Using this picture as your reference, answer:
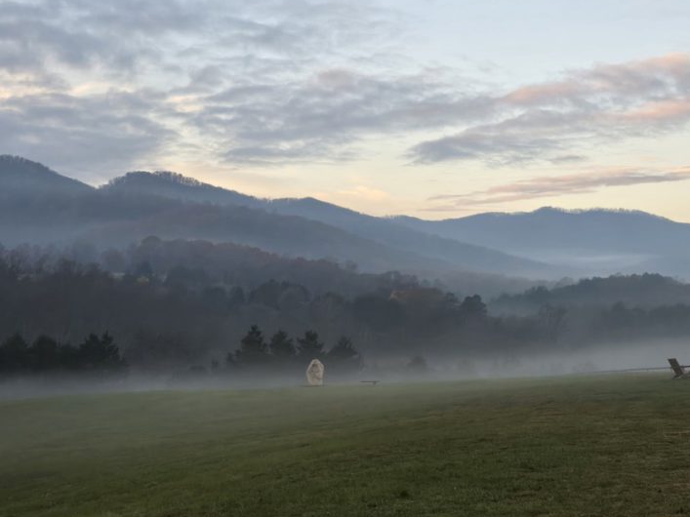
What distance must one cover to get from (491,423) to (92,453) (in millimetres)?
20232

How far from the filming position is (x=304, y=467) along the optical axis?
24.1 metres

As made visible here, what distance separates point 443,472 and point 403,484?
1500 mm

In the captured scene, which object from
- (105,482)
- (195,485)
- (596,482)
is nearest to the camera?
(596,482)

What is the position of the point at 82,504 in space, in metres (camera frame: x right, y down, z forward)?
(-8.26, 7.77, 24.88)

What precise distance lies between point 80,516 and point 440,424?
48.0ft

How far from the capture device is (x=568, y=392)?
41520mm

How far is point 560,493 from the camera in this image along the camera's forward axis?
17.4 meters

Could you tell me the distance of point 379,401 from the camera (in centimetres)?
5127

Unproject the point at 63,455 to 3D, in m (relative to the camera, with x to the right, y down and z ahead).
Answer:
(-13.99, 9.82, 39.42)

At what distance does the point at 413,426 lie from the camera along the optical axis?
1262 inches

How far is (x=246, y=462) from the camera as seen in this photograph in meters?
27.2

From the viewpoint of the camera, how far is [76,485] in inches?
1151

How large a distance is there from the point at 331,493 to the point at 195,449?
52.7 ft

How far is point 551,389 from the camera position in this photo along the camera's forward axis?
149 feet

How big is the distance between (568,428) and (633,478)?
8.35m

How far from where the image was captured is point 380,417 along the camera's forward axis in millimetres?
38226

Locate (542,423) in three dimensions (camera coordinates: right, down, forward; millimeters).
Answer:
(7200, 6043, 28168)

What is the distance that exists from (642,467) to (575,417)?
10.5m

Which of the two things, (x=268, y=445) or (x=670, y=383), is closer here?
(x=268, y=445)

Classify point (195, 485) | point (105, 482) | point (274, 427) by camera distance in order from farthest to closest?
point (274, 427), point (105, 482), point (195, 485)

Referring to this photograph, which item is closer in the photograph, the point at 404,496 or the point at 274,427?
the point at 404,496
